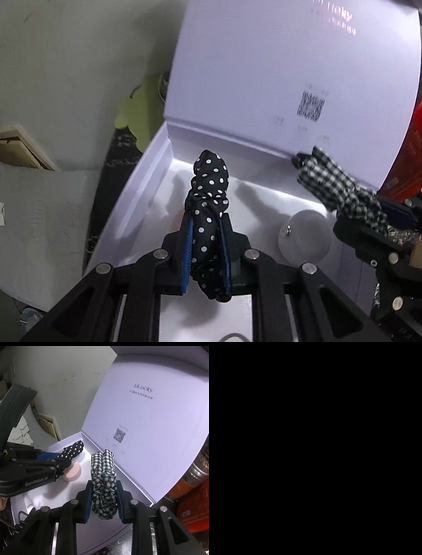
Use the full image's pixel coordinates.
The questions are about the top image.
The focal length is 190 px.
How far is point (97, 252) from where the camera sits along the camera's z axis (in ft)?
0.323

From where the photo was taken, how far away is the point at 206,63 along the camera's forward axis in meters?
0.126

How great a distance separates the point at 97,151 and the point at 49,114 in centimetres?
18.2

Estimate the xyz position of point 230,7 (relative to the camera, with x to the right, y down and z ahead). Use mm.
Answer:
(15, -122, 101)

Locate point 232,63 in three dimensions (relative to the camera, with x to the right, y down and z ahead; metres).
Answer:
(0.016, -0.079, 0.122)

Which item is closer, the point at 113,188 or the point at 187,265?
the point at 187,265

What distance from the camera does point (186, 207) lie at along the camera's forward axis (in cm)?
12.0

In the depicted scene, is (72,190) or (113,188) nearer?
(113,188)

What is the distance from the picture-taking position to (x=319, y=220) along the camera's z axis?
14.0 centimetres

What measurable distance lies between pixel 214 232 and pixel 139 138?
15.7 cm

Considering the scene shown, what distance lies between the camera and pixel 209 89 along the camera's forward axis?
0.135 m

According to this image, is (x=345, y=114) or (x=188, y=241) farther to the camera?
(x=345, y=114)

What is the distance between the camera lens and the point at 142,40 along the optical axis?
8.80 inches

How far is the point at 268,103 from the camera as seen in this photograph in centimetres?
13.0

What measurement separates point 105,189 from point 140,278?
15.1 centimetres

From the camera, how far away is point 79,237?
0.393 m

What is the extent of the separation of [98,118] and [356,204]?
1.509 feet
